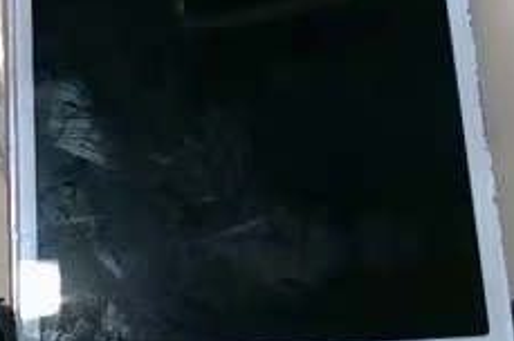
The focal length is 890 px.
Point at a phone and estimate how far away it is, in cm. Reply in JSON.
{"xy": [261, 283], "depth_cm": 9.8}
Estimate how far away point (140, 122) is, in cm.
10.2
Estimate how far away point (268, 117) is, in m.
0.10
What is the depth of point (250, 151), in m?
0.10
